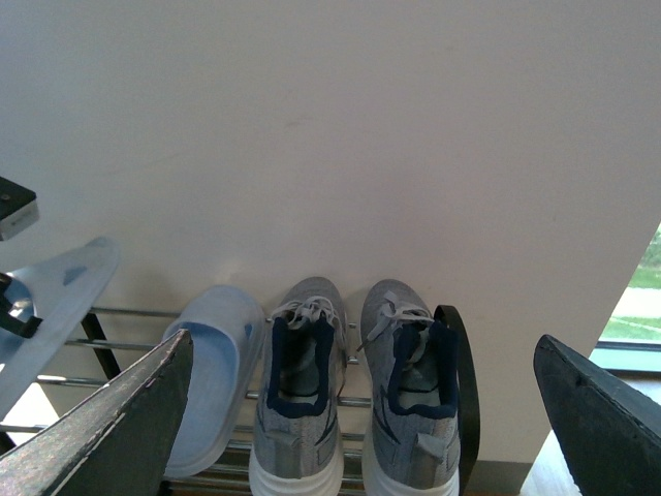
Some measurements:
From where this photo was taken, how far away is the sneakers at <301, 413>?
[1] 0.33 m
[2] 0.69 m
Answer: 1
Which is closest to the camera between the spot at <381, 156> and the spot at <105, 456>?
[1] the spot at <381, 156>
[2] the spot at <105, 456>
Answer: 2
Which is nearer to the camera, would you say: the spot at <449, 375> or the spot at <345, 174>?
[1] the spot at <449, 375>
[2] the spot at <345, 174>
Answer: 1
